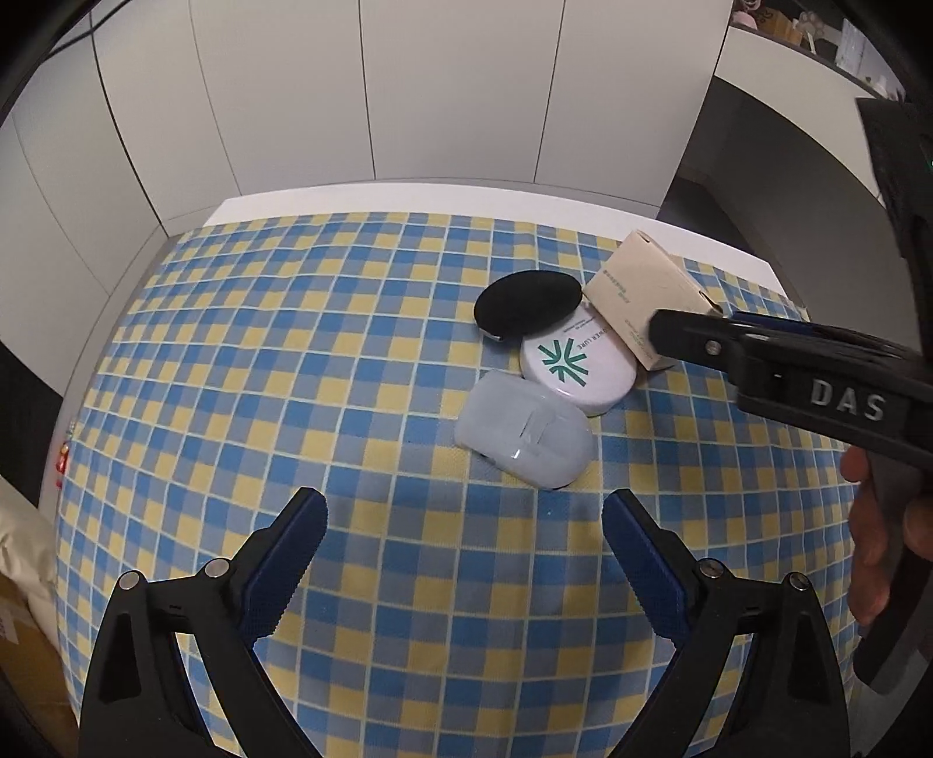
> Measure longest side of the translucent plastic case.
About 5.6 centimeters
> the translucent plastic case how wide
About 3.7 centimeters
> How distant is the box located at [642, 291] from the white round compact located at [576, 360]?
About 4.3 centimeters
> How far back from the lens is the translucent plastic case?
About 13.7 centimeters
